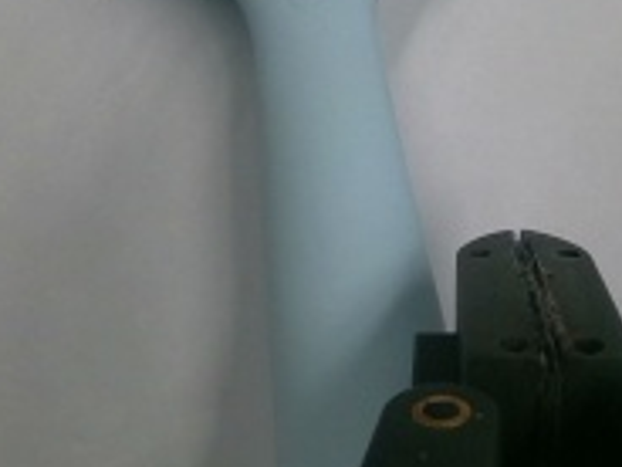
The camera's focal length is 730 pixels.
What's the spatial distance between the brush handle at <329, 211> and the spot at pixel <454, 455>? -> 43 millimeters
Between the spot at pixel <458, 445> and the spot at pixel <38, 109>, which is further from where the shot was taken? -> the spot at pixel <38, 109>
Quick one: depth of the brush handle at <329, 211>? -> 95 millimeters
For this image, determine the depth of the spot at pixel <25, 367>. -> 121 millimeters
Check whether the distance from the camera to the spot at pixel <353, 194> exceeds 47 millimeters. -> yes
